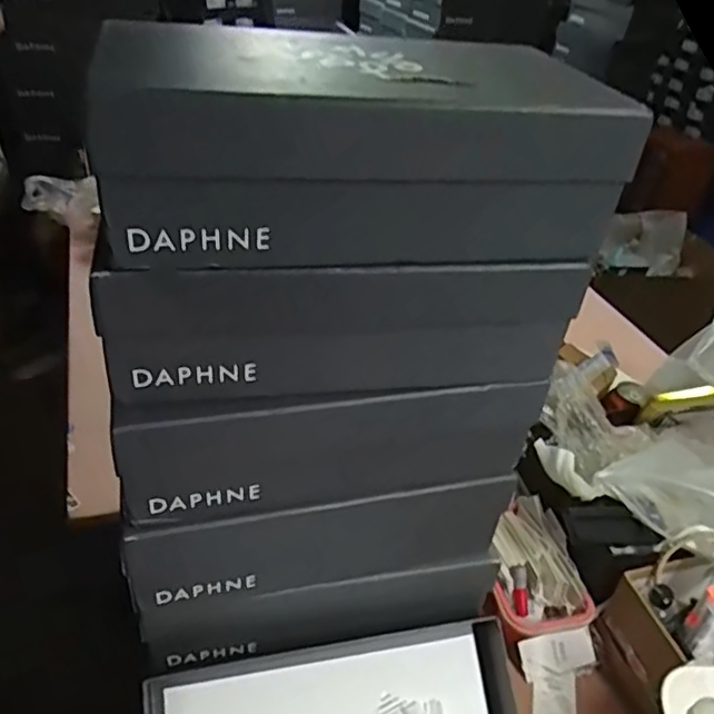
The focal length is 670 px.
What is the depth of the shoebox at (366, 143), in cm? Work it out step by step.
Edges: (84, 143), (645, 143)
Physical size ≈ 34.8 cm
Apparent size = 645 - 84 = 561 px
Distance = focal length × physical size / apparent size = 670 × 34.8 / 561 = 41.6 cm
